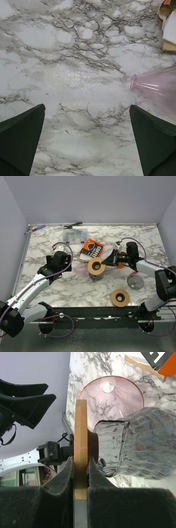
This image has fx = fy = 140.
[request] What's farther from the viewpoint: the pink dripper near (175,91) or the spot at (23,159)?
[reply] The pink dripper near (175,91)
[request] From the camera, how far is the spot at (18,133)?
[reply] 9.8 cm
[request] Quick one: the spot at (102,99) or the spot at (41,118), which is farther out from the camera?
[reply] The spot at (102,99)
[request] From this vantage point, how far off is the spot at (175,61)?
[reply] 26.5 cm
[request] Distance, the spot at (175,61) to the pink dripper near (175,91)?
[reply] 5.7 cm
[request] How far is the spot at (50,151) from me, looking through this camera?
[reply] 28.3 cm
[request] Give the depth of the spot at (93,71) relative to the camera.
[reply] 27.8 cm
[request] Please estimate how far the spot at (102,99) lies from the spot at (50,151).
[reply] 14.4 cm
